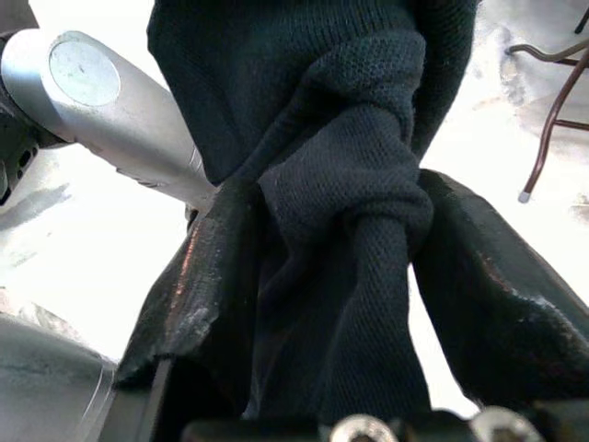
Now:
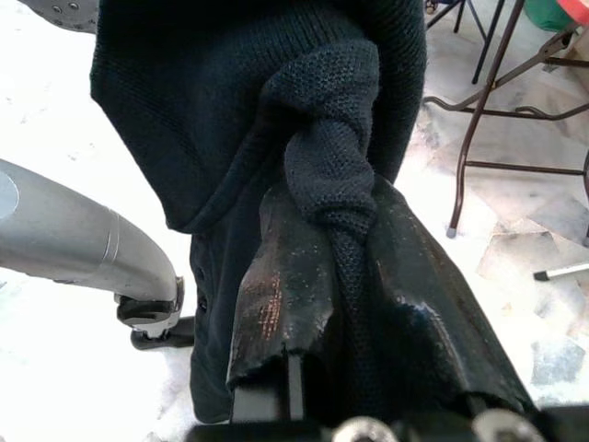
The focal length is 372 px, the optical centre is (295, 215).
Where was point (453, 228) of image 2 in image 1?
[527, 193]
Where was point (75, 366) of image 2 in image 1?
[138, 281]
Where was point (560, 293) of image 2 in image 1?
out of view
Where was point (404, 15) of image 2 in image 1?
on the gripper
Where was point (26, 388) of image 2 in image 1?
[95, 293]
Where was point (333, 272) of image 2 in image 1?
on the gripper
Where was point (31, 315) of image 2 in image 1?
[100, 230]
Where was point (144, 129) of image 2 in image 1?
moved
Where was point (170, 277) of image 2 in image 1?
hidden
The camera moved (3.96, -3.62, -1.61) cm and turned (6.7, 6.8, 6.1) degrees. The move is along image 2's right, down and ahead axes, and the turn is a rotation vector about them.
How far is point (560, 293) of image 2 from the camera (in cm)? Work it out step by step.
In image 1: out of view, so can't triangulate
Depth by eye: about 99.0 cm
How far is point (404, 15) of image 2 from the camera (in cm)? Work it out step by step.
In image 1: it moves with the camera, so can't triangulate
Depth by eye: about 7.4 cm
